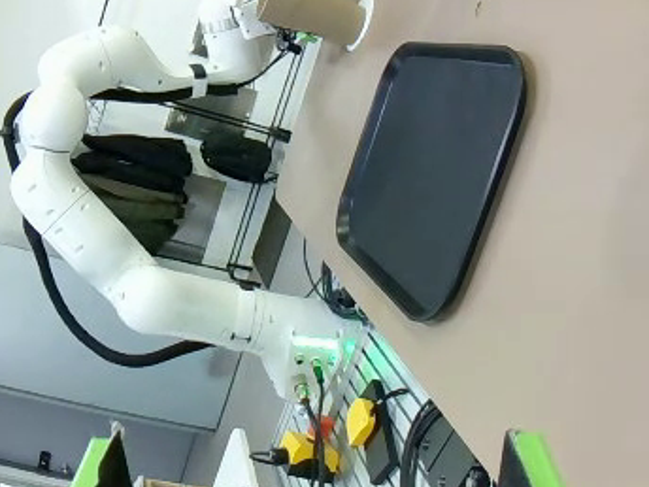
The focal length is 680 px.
Q: How far are the tray @ (432, 176) and the spot at pixel (565, 223) from each other?
A: From the tray @ (432, 176) to the spot at pixel (565, 223) it is 0.227 m.
Q: From the camera, how far is the spot at pixel (591, 457)?
A: The image puts the spot at pixel (591, 457) at a depth of 0.390 m.
Q: Estimate depth: the tray @ (432, 176).
A: The tray @ (432, 176) is at a depth of 0.686 m.
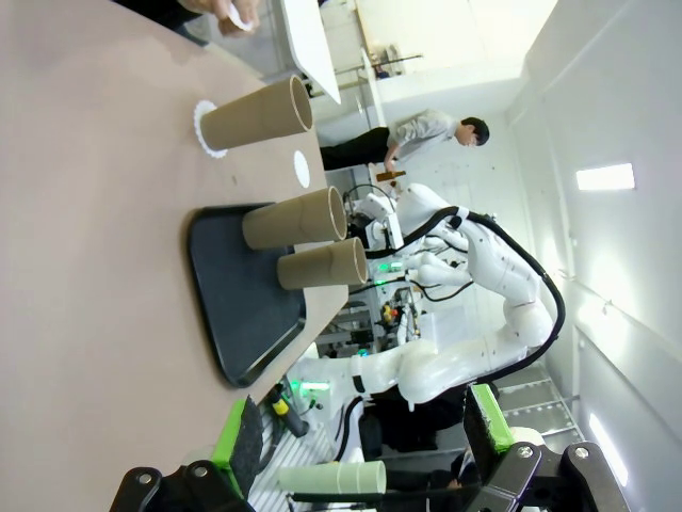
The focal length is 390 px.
Q: How far are the cups @ (295, 217) and the spot at pixel (567, 126) from each other?
A: From the cups @ (295, 217) to the spot at pixel (567, 126) it is 3.704 m.
Q: From the camera, how far is the cups @ (295, 217)?
A: The image puts the cups @ (295, 217) at a depth of 0.590 m.
Q: Estimate depth: the spot at pixel (573, 181).
A: The spot at pixel (573, 181) is at a depth of 3.350 m.
